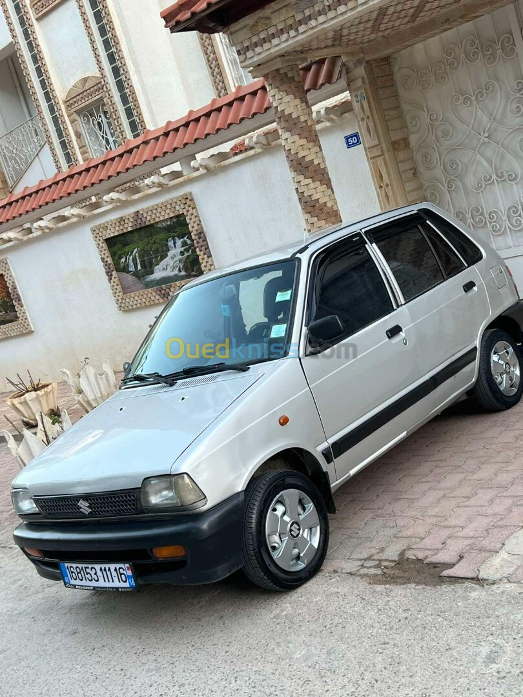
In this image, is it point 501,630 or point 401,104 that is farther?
point 401,104

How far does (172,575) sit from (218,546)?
1.02ft

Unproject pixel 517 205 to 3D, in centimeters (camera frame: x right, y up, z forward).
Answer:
(296, 166, 912)

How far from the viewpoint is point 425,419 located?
5.45 metres

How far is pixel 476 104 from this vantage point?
9.03 meters

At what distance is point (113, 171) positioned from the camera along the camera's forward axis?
12.3m

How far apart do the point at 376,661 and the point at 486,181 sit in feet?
23.2

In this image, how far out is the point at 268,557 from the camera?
13.4 ft

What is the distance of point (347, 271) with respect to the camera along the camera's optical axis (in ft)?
17.2

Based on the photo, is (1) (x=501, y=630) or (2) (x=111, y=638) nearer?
(1) (x=501, y=630)

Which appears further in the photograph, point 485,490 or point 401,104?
point 401,104

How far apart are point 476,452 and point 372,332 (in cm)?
127

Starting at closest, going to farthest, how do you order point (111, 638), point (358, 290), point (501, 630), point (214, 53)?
point (501, 630), point (111, 638), point (358, 290), point (214, 53)

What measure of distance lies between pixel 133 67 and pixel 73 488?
15642mm

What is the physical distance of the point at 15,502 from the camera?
15.3ft

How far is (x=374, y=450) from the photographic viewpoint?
496cm

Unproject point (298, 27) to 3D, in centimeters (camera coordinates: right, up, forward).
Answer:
(33, 288, 707)

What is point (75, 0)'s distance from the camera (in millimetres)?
18484

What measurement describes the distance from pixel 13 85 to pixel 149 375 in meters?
23.1

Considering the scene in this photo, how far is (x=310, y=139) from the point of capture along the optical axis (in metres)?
8.17

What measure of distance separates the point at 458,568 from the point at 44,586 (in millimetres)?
3047

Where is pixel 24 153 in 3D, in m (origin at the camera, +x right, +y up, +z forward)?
(-7.20, 5.91, 23.89)

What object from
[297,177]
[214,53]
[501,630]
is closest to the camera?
[501,630]
